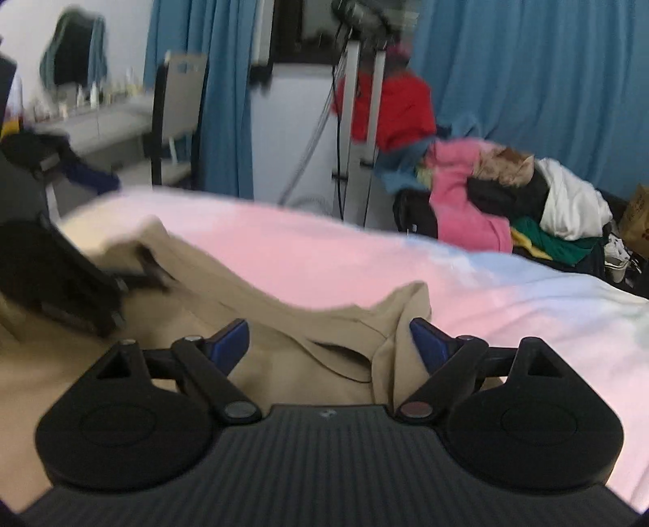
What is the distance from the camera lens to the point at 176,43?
1208mm

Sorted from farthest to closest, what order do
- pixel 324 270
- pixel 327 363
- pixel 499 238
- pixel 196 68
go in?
pixel 196 68 > pixel 499 238 > pixel 324 270 > pixel 327 363

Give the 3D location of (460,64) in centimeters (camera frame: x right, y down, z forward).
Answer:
(52.3, -75.4, 95.6)

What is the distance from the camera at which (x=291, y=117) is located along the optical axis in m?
1.383

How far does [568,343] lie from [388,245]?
223mm

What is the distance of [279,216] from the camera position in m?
0.356

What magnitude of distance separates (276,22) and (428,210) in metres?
1.264

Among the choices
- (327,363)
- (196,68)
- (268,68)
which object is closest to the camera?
(327,363)

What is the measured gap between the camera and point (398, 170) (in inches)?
44.25

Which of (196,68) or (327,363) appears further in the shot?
(196,68)

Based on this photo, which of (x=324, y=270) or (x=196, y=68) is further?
(x=196, y=68)

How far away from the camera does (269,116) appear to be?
4.624ft

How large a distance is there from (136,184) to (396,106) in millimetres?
1076

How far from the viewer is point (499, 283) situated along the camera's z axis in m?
0.283

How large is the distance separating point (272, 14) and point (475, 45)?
1000mm

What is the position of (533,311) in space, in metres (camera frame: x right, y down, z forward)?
(0.201, 0.059, 0.245)

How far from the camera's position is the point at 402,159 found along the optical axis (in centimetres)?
110.7

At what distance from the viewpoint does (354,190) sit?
49.07 inches

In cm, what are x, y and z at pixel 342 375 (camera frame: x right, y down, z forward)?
(0.7, 6.9, 15.8)

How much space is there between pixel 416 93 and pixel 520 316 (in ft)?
2.755

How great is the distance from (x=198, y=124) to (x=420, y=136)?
0.930m

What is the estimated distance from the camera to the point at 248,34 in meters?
1.114

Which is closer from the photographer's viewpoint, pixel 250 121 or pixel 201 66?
pixel 201 66
